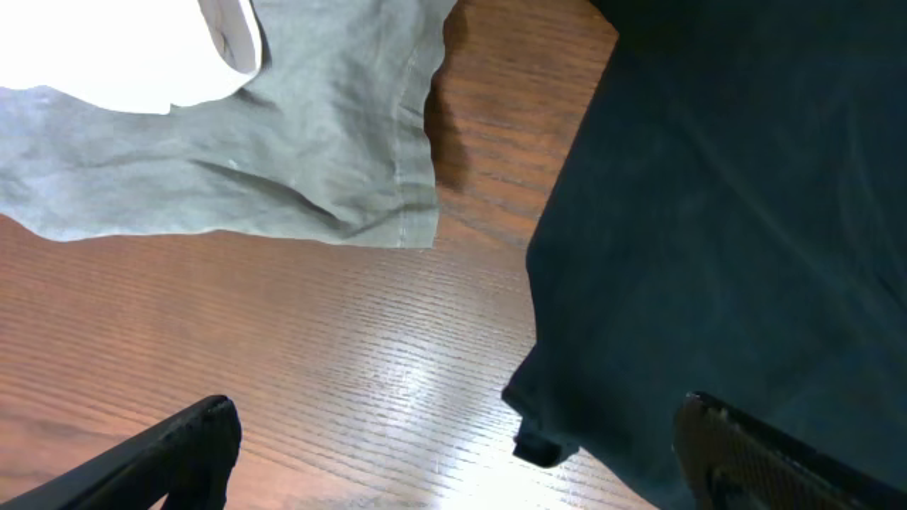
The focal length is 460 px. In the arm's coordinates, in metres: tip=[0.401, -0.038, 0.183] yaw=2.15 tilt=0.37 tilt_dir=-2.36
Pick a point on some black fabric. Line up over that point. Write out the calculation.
Black fabric: at (716, 261)
Spot straight below the gripper: (480, 280)
Gap right in the picture ≈ 0.140 m
Gap up in the picture ≈ 0.015 m
Picture right, in the arm's axes = (cos(yaw), sin(yaw)) = (cos(2.15), sin(2.15)) = (-0.547, 0.837)
Picture up, in the arm's axes = (-sin(yaw), cos(yaw)) = (-0.837, -0.547)
Move = gap right × picture right + gap up × picture up = 0.140 × (-0.547, 0.837) + 0.015 × (-0.837, -0.547) = (-0.089, 0.109) m
Goal = tip + move = (0.401, -0.038) + (-0.089, 0.109) = (0.312, 0.071) m
Distance to move = √((-0.089)² + 0.109²) = 0.141 m
Lined up before the move (within 0.02 m)? 0.141 ≥ 0.02, so no
